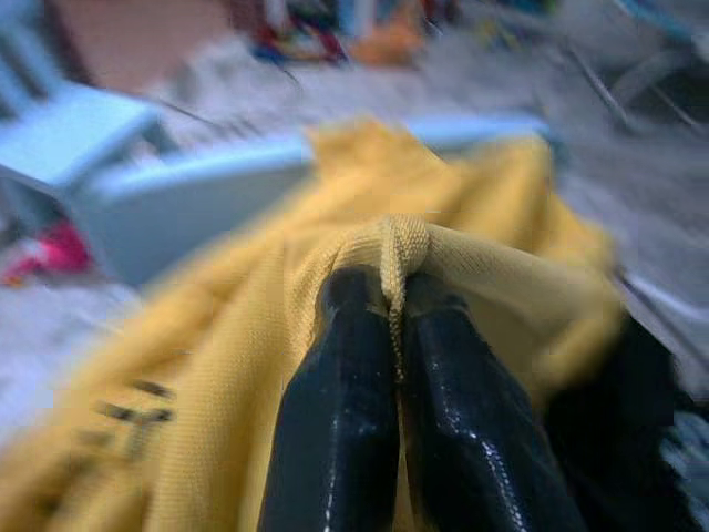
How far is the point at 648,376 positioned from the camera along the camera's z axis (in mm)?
246

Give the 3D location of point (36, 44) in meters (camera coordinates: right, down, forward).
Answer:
(-0.665, -0.458, 0.941)

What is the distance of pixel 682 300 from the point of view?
3.172 ft

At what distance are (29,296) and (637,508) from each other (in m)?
1.169

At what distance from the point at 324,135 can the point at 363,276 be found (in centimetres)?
23.5

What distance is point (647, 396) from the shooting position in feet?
0.786

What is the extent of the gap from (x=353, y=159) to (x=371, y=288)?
0.224 meters

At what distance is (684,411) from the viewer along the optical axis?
23.8cm

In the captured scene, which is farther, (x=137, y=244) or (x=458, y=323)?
(x=137, y=244)

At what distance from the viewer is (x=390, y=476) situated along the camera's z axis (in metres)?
0.057

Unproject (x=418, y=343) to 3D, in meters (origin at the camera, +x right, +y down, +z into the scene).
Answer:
(0.010, 0.012, 0.070)

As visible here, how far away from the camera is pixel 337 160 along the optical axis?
0.294 metres

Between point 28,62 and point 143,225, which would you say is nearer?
point 143,225

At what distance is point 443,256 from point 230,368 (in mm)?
54

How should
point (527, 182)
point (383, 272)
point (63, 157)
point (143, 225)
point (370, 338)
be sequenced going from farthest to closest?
point (63, 157) → point (143, 225) → point (527, 182) → point (383, 272) → point (370, 338)

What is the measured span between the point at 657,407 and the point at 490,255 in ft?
0.650

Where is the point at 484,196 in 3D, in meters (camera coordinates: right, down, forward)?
(0.069, -0.036, 0.239)

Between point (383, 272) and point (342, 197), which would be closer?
point (383, 272)

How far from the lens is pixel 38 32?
962 mm

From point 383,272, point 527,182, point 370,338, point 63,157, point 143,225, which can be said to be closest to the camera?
point 370,338

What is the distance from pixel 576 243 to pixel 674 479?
12.5 cm

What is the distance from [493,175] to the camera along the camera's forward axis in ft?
0.807

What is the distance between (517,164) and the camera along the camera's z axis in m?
0.247
